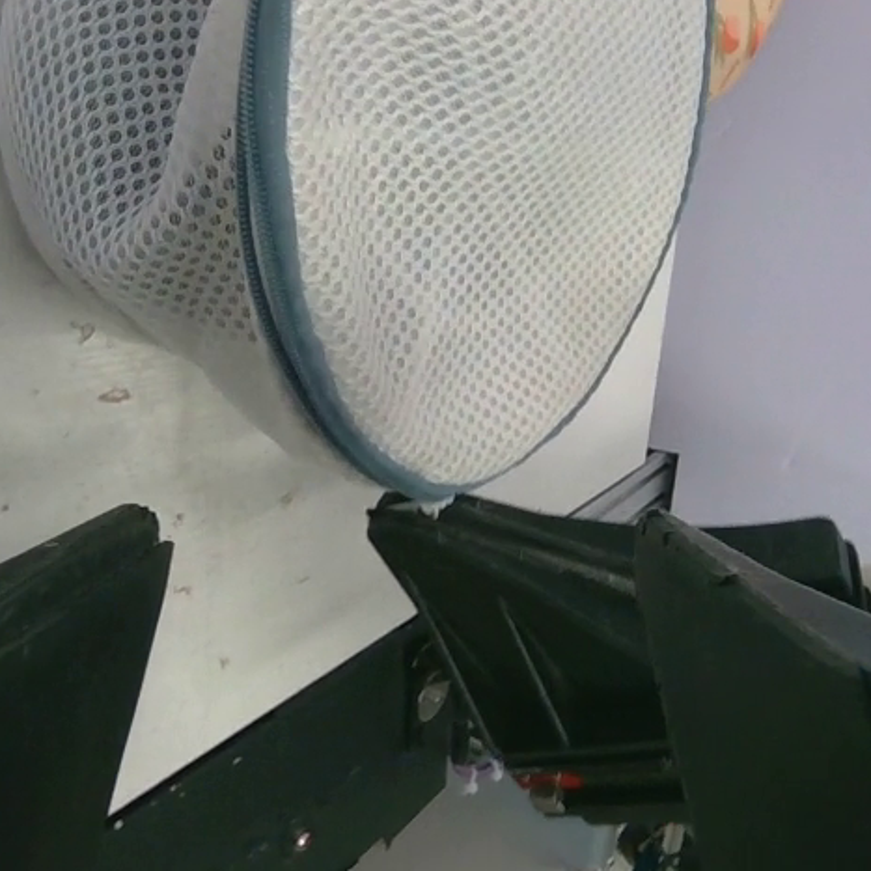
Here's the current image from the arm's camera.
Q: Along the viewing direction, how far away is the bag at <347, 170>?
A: 0.152 m
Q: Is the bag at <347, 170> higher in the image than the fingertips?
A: yes
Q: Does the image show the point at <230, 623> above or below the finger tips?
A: below
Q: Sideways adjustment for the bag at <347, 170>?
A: 0.010 m to the left
